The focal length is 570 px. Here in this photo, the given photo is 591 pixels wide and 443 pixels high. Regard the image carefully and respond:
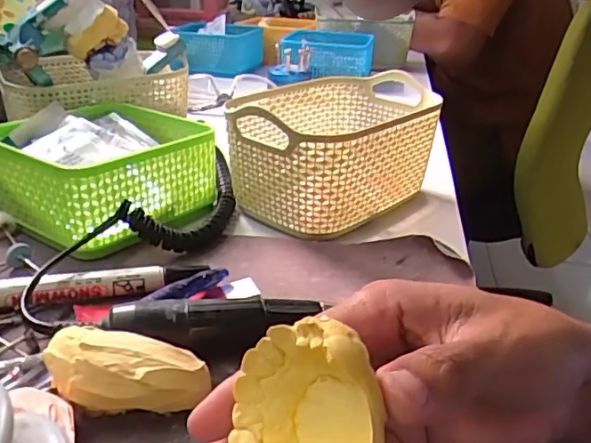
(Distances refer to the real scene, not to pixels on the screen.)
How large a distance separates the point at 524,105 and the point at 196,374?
1.179 meters

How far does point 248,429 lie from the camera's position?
0.181m

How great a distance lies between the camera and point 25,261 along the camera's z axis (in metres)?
0.363

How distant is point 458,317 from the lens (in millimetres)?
212

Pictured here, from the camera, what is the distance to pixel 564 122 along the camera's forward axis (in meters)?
1.110

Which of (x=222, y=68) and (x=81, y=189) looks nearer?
(x=81, y=189)

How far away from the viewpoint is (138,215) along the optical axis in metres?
0.373

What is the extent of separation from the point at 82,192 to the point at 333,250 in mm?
169

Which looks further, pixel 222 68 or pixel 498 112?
pixel 498 112

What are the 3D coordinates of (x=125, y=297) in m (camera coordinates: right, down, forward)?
(-0.099, 0.045, 0.336)

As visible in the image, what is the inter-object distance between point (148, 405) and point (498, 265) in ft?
4.854

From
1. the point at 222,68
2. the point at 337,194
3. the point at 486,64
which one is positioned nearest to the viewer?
the point at 337,194

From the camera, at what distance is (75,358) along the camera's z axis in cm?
24.1

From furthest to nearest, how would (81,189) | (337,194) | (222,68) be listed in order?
(222,68), (337,194), (81,189)

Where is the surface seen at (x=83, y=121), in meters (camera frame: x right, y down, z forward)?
(-0.167, -0.079, 0.451)

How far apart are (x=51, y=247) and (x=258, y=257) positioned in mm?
142

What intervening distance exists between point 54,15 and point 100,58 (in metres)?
0.049

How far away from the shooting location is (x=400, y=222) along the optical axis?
44.9cm

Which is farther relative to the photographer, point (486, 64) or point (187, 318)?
point (486, 64)

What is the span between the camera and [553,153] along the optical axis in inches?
44.98

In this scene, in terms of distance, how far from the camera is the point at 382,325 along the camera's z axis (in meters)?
0.214

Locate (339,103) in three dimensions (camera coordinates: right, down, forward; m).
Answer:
(0.040, -0.108, 0.527)

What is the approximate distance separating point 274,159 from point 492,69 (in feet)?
3.075
